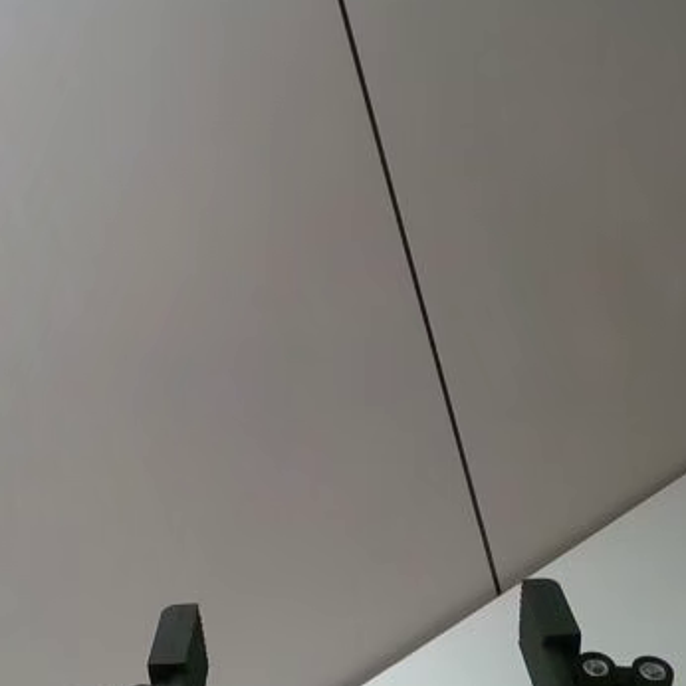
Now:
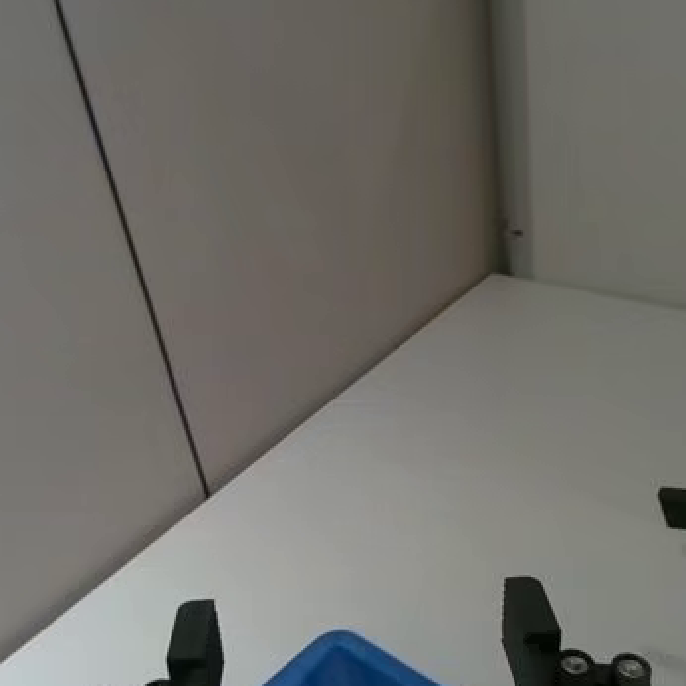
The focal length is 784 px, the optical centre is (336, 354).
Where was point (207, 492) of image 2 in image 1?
[498, 590]
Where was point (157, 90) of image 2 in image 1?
[463, 221]
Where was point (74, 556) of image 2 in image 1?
[374, 630]
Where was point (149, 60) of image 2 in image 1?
[457, 196]
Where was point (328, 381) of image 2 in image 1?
[626, 489]
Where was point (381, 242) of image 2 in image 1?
out of view
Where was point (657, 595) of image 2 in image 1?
out of view
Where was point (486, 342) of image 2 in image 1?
out of view
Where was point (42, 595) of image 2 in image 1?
[345, 661]
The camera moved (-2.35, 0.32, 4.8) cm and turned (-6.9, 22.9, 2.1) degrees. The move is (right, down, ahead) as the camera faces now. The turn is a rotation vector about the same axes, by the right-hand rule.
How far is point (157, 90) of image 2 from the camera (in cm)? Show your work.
In image 1: (463, 221)
Lens distortion: small
With the camera's turn undone = (463, 221) rotated by (6.9, -22.9, -2.1) degrees = (137, 118)
Shift in y = 118 - 90 = 28 px
Pixels from centre = 118 - 354 = -236 px
Depth = (focal length × move down - pixels from centre × move ahead) / shift = (784 × 0.32 - (-236) × 4.8) / 28 = (250.88 - (-1132.8)) / 28 = 1383.68 / 28 = 49.4 cm
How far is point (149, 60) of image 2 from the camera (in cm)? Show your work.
In image 1: (457, 196)
Lens distortion: small
With the camera's turn undone = (457, 196) rotated by (6.9, -22.9, -2.1) degrees = (129, 91)
Shift in y = 91 - 60 = 31 px
Pixels from centre = 91 - 354 = -263 px
Depth = (focal length × move down - pixels from centre × move ahead) / shift = (784 × 0.32 - (-263) × 4.8) / 31 = (250.88 - (-1262.4)) / 31 = 1513.28 / 31 = 48.8 cm
